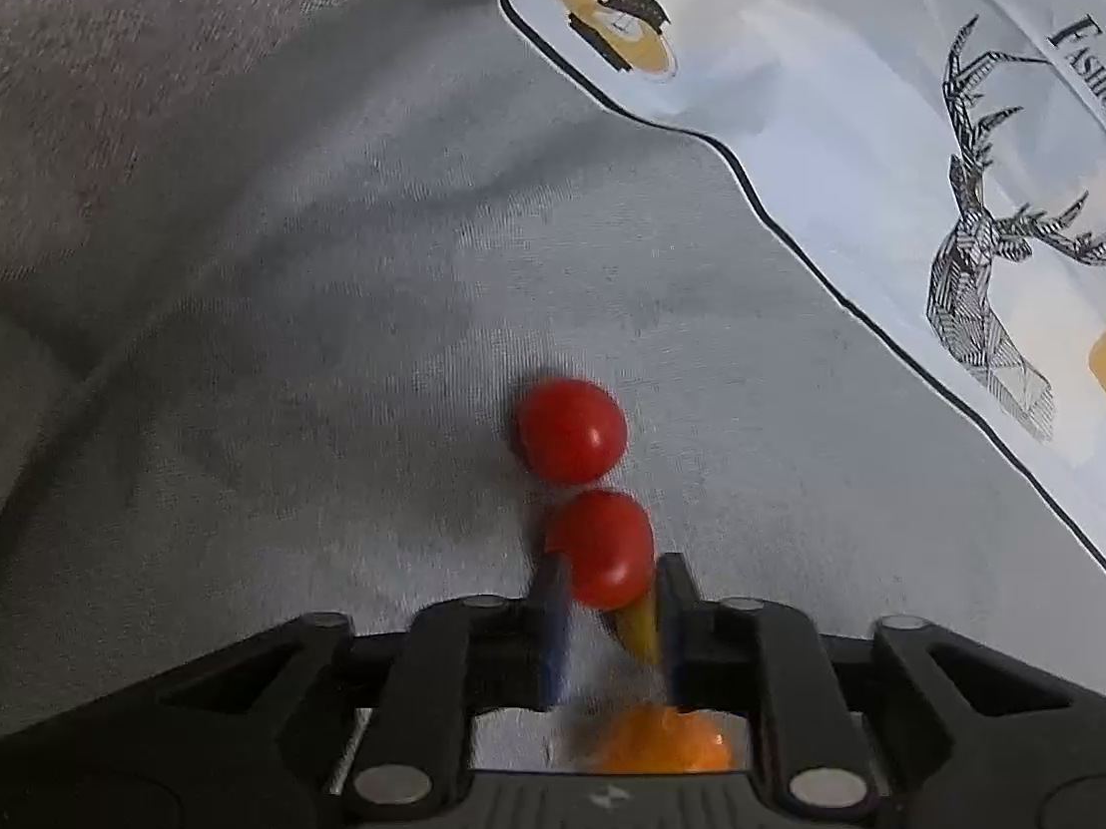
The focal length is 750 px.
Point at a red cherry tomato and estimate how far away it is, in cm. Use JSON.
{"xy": [571, 422], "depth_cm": 20.6}
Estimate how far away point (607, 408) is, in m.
0.211
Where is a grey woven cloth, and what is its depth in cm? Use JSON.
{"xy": [188, 328], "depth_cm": 18.5}
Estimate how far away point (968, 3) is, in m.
0.322
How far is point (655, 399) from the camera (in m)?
0.253
